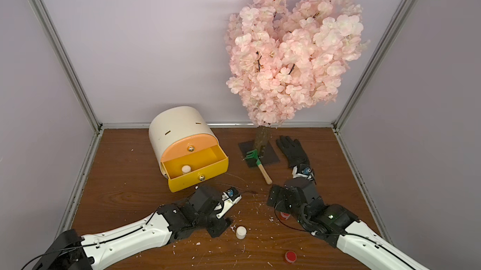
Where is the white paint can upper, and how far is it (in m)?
(241, 232), 0.866 m
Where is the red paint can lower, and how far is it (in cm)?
(291, 256), 81.4 cm
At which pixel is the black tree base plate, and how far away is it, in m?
(268, 156), 1.105 m
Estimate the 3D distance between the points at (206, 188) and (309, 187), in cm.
24.2
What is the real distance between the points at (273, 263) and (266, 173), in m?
0.343
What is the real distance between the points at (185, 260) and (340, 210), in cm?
51.6
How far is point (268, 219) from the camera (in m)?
0.927
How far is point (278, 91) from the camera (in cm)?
69.2
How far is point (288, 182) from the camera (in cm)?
63.1
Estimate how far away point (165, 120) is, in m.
0.948
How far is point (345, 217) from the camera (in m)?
0.546
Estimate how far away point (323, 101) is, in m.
0.737
